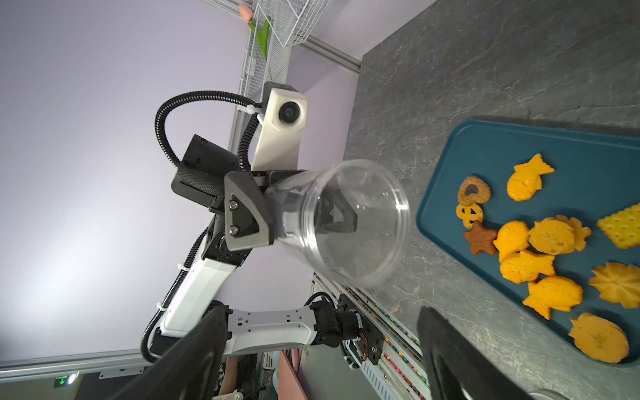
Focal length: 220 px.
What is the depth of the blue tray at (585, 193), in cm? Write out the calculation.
Physical span ≈ 23.9 cm
Edges: (525, 311), (545, 128)
Span in the image = sqrt((545 - 525)^2 + (311 - 128)^2) = 184 px
Depth = focal length * physical span / span in the image = 220 * 23.9 / 184 = 28.6 cm
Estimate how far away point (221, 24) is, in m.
0.677
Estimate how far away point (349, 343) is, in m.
0.600
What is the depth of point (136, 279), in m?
0.646
